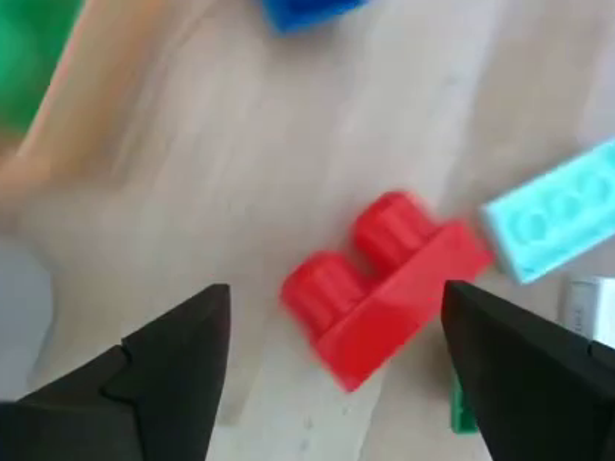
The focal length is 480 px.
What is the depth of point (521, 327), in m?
0.079
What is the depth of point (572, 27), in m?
0.191
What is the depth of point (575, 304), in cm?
17.8
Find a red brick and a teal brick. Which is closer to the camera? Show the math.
Red brick: at (382, 286), depth ≈ 14.2 cm
Teal brick: at (567, 209), depth ≈ 17.6 cm
Depths: 14.2 < 17.6
Answer: red brick
